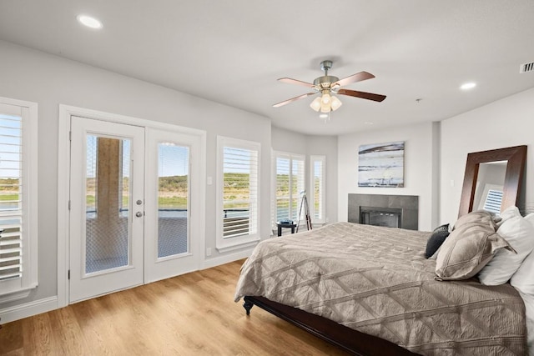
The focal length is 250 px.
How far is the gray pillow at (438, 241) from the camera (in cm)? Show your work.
Endpoints: (448, 223), (424, 257)
Physical span ~ 35.8 cm
Apparent span = sqrt((448 - 424)**2 + (257 - 223)**2) = 42 px
Depth = focal length * physical span / apparent span = 250 * 35.8 / 42 = 213.1 cm
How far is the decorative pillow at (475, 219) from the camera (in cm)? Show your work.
Endpoints: (454, 224), (499, 220)
Physical span ~ 39.3 cm
Apparent span = sqrt((499 - 454)**2 + (224 - 220)**2) = 45 px
Depth = focal length * physical span / apparent span = 250 * 39.3 / 45 = 218.3 cm
